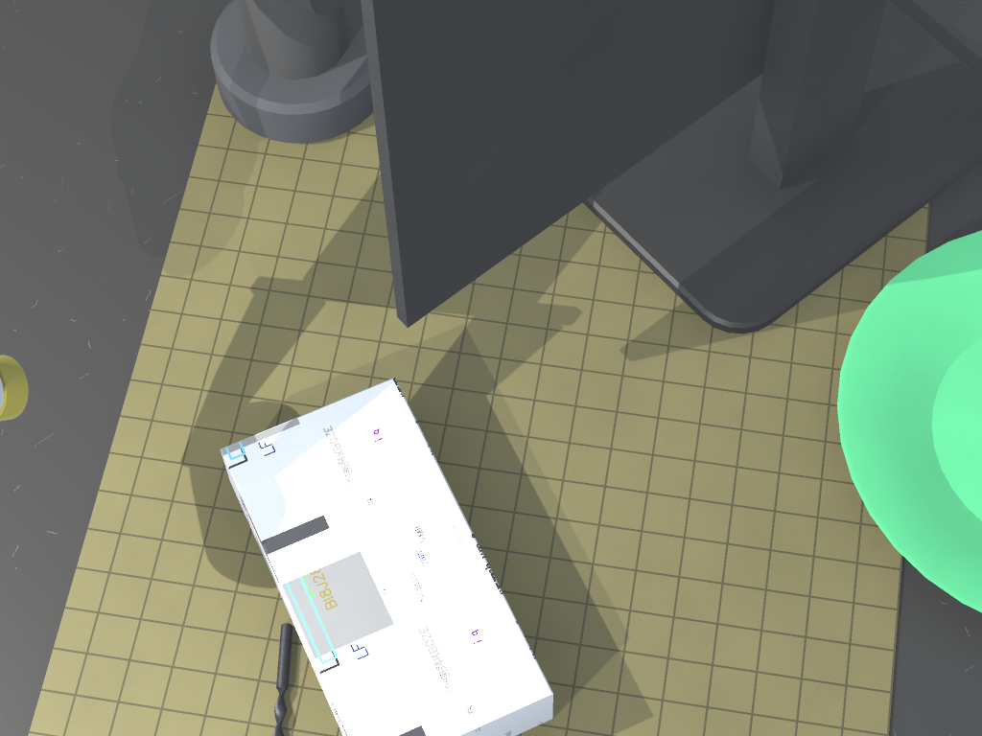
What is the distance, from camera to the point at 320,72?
1.090 meters

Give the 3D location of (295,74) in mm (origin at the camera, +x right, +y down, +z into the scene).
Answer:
(-105, -159, 1085)

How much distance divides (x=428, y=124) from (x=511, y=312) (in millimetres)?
239

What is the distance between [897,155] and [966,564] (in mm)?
242

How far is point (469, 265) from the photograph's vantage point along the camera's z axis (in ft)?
3.129

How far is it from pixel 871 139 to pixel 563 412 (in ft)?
0.769

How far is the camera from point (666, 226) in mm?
1070

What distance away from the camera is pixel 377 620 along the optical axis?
3.074 feet

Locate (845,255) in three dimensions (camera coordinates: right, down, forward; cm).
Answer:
(18.7, -5.9, 106.0)

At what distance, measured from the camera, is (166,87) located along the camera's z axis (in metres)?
1.133

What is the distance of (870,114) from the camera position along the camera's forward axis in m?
1.103

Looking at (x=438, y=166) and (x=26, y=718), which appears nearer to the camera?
(x=438, y=166)

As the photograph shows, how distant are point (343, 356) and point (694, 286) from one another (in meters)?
0.187

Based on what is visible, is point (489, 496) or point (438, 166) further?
point (489, 496)

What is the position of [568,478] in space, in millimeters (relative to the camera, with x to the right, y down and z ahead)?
(39, 56, 1011)

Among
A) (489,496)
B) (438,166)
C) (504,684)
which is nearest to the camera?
(438,166)

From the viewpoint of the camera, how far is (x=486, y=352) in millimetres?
1047

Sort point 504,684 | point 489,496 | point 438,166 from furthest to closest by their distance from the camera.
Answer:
1. point 489,496
2. point 504,684
3. point 438,166

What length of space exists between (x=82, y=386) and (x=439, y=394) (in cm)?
18.6

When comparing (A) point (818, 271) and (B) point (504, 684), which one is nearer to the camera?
(B) point (504, 684)

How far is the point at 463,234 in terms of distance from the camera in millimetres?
926

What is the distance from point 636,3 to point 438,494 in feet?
0.831

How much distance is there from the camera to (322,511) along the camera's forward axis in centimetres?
96.4
